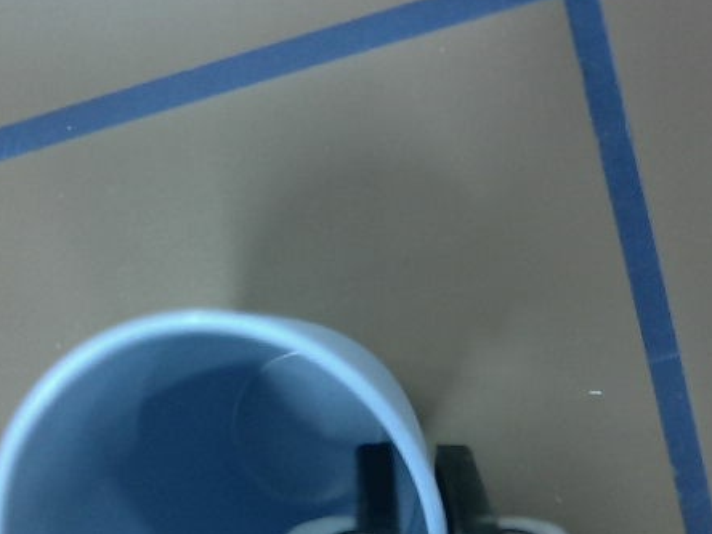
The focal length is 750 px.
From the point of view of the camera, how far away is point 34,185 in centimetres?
23.8

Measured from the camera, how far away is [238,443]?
0.236 m

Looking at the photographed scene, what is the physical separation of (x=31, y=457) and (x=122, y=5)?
0.461ft

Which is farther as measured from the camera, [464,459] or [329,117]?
[329,117]

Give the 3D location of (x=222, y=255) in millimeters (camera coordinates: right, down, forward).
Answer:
(-42, -3, 235)

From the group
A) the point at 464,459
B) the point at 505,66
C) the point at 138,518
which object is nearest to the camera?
the point at 464,459

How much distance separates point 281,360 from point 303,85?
0.083 m

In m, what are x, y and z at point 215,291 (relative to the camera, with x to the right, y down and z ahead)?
(-0.044, 0.008, 0.237)

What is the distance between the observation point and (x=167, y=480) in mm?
201

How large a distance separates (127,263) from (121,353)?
7.3cm

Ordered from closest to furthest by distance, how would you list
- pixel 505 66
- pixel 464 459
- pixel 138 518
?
pixel 464 459, pixel 138 518, pixel 505 66

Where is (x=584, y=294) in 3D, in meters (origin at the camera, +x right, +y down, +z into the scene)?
(0.069, 0.008, 0.226)

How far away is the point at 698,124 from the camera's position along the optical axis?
8.58 inches

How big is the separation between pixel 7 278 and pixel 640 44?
8.12 inches

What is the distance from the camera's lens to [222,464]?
22.8 centimetres

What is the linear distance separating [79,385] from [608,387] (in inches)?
6.03

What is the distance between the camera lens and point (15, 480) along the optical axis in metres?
0.150

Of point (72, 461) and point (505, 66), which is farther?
point (505, 66)

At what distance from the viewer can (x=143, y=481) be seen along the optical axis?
190 millimetres

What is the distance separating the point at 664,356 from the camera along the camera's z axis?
226 millimetres

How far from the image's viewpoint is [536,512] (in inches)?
9.23

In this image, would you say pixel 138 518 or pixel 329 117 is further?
pixel 329 117

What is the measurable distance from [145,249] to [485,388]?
0.115 metres
